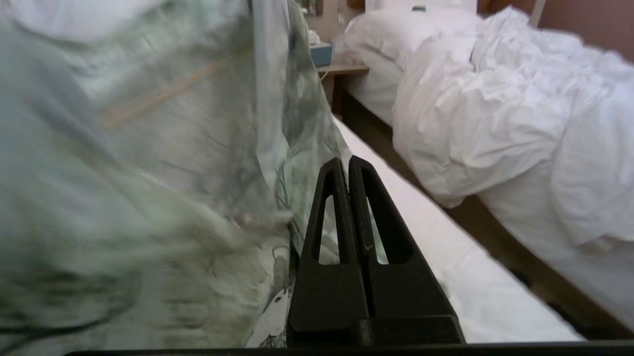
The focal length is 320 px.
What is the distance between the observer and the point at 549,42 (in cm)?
116.2

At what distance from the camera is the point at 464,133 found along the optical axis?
897 millimetres

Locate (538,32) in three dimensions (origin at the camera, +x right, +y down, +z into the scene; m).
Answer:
(0.831, -0.560, 1.198)

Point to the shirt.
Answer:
[148, 172]

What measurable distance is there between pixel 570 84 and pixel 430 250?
785 millimetres

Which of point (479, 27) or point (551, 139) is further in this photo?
point (479, 27)

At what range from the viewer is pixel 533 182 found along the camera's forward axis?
81.0cm

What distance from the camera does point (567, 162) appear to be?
75.5cm

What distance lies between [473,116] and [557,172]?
0.809 feet

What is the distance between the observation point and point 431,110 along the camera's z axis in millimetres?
986

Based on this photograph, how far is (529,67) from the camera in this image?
1.018m

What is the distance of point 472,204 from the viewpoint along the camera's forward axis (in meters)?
1.139

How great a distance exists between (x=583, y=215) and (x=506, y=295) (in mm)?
469

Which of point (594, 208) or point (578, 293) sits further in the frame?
point (578, 293)

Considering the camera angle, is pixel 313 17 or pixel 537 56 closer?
pixel 537 56

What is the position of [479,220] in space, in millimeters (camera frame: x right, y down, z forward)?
(570, 137, 1131)

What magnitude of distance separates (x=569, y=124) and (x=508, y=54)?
41.9cm

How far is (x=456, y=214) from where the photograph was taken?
1.216 meters
